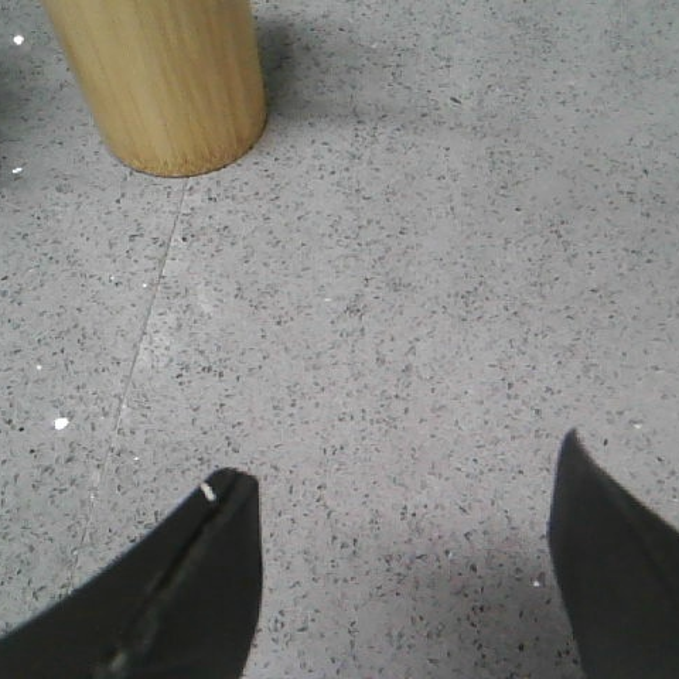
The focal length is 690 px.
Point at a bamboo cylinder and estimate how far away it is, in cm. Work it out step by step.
Location: (169, 71)
Edge pixels: (81, 88), (262, 88)
Size in pixels = 262 - 81 = 181 px
Actual size: about 7.7 cm
Distance from the camera = focal length * actual size / size in pixels = 690 * 7.7 / 181 = 29.4 cm
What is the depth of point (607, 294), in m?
0.300
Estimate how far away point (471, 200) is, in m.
0.325
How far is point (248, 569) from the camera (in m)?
0.107
